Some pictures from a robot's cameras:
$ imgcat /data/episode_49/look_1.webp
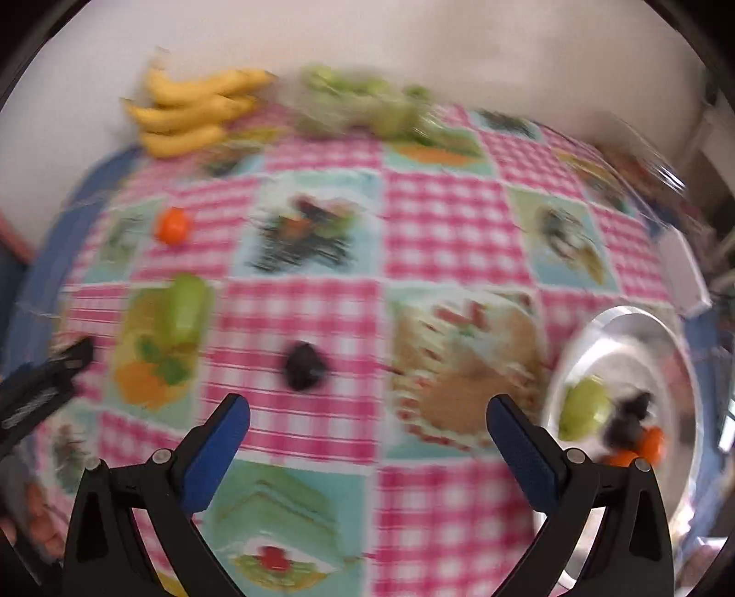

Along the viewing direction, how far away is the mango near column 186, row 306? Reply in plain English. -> From the look of it, the mango near column 186, row 306 is 165 mm from the camera.
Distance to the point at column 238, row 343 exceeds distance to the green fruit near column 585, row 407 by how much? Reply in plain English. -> Relative to the camera, the point at column 238, row 343 is deeper than the green fruit near column 585, row 407 by 57 mm.
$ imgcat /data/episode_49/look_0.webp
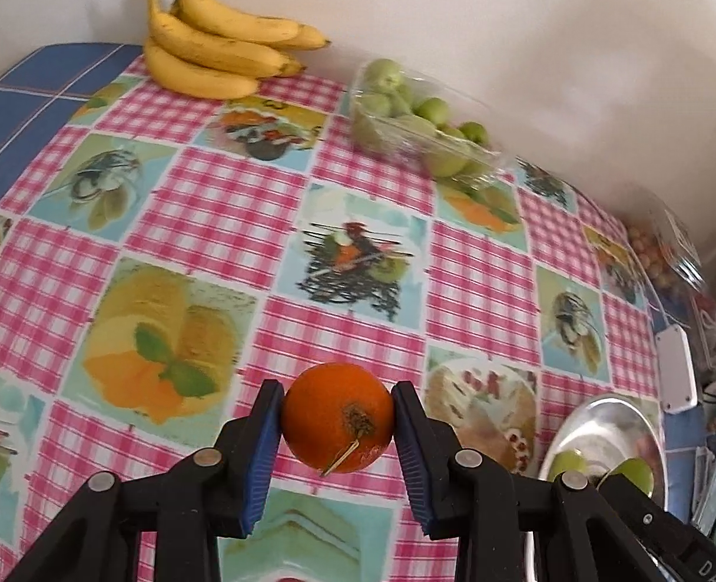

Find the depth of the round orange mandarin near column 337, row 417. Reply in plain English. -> The round orange mandarin near column 337, row 417 is at a depth of 99 mm.
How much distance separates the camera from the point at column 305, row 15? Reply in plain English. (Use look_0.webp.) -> The estimated depth of the point at column 305, row 15 from the camera is 347 mm.
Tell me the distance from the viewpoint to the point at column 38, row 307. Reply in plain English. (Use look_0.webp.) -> From where the picture was taken, the point at column 38, row 307 is about 191 mm away.
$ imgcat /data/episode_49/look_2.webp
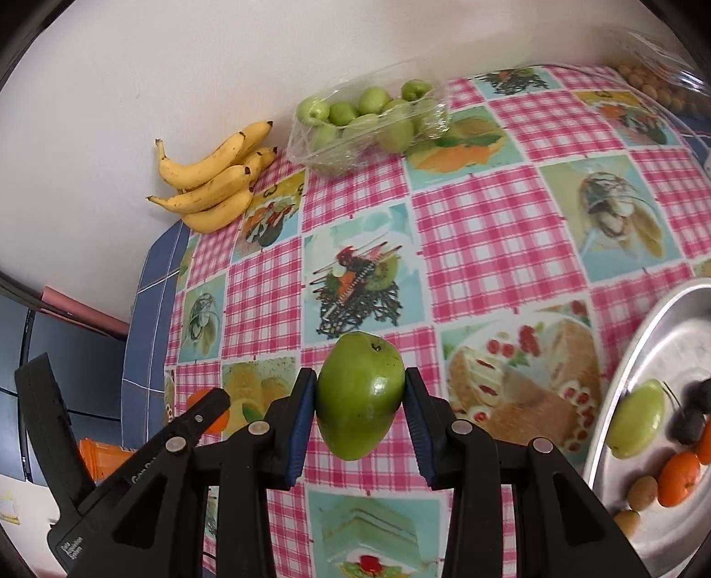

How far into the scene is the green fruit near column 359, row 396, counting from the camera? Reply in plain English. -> The camera depth at the green fruit near column 359, row 396 is 98 mm.
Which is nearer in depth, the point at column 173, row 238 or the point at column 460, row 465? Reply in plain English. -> Looking at the point at column 173, row 238 and the point at column 460, row 465, what sits nearer the lens is the point at column 460, row 465.
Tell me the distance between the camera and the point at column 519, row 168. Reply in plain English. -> The z-distance from the camera to the point at column 519, row 168 is 203 mm.
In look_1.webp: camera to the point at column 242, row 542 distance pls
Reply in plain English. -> Along the camera's viewing axis, the point at column 242, row 542 is 126 mm out.
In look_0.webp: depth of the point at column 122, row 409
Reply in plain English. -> The distance between the lens and the point at column 122, row 409 is 186 mm.
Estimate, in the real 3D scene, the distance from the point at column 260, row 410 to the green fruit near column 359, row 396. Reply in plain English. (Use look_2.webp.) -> In the real scene, the point at column 260, row 410 and the green fruit near column 359, row 396 are separated by 196 mm, point to point.
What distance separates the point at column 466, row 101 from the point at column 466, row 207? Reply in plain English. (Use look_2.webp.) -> distance from the point at column 466, row 101 to the point at column 466, row 207 is roughly 174 mm
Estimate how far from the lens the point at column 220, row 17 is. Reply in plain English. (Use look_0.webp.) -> From the lens, the point at column 220, row 17 is about 288 mm away.
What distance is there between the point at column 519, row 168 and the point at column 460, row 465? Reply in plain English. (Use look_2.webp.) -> The point at column 519, row 168 and the point at column 460, row 465 sit about 243 mm from each other.
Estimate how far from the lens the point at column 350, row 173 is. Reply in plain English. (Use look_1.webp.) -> Looking through the camera, the point at column 350, row 173 is about 245 mm away.
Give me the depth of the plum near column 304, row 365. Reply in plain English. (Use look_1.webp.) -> The camera sees the plum near column 304, row 365 at a depth of 156 mm.
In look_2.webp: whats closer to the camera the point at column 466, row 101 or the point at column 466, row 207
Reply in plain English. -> Of the point at column 466, row 101 and the point at column 466, row 207, the shallower in depth is the point at column 466, row 207.
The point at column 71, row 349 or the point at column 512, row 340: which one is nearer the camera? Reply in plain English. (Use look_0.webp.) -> Of the point at column 71, row 349 and the point at column 512, row 340, the lower depth value goes to the point at column 71, row 349.
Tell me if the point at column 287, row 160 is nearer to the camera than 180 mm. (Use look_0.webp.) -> nope
